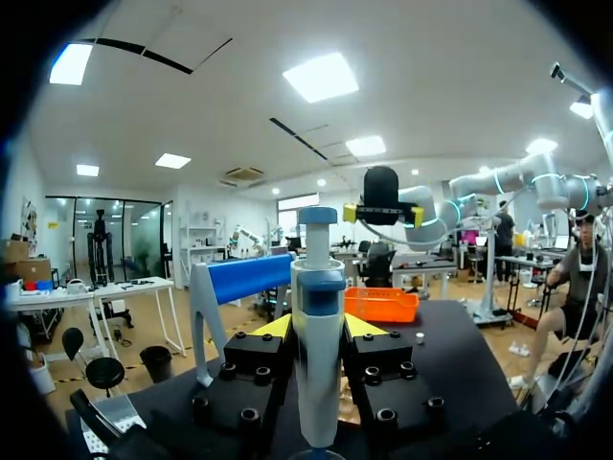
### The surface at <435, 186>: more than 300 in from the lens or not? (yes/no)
No.

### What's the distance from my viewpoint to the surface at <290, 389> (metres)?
0.332 m.

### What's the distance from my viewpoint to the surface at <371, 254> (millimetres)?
2611 mm.

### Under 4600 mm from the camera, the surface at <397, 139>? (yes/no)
Yes.

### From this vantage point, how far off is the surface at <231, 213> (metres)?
5.313 m.

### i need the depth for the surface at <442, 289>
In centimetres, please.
180.4 cm.

